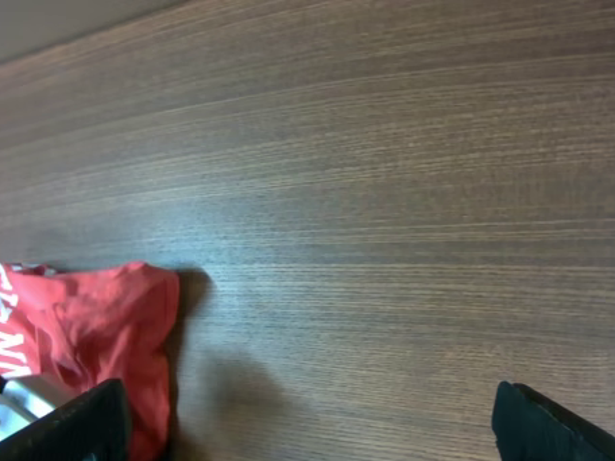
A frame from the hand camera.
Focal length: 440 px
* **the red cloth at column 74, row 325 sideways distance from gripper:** Left by 0.172 m
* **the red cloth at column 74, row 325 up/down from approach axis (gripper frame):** Down by 0.107 m
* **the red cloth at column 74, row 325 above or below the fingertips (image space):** Above
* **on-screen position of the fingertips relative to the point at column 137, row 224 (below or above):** Below
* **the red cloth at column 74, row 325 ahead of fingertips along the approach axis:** 0.178 m
